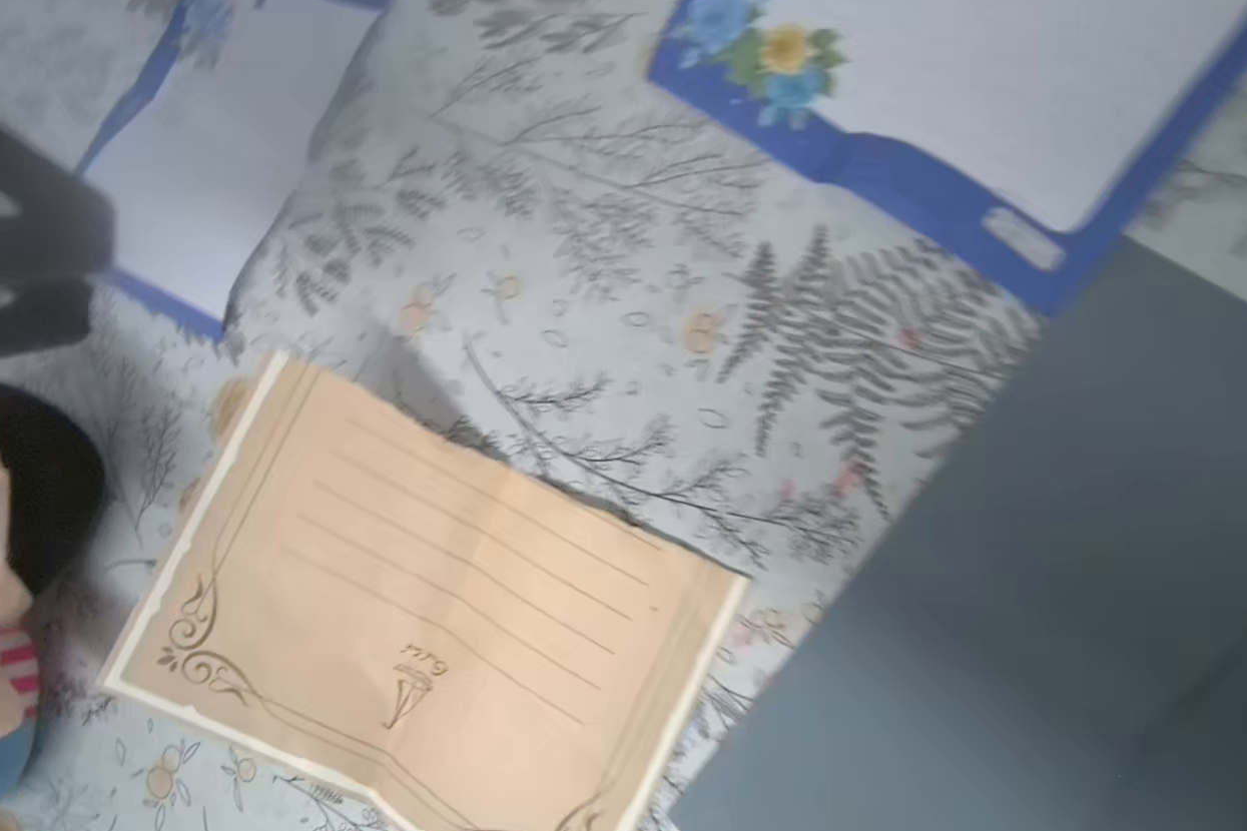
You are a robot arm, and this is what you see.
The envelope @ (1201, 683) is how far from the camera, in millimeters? 184 mm
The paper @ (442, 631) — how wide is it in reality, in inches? 5.0 in
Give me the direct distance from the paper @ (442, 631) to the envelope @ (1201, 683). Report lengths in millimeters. 233 mm
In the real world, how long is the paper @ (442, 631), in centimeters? 18.1 cm
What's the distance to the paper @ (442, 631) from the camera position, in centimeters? 25.1 cm
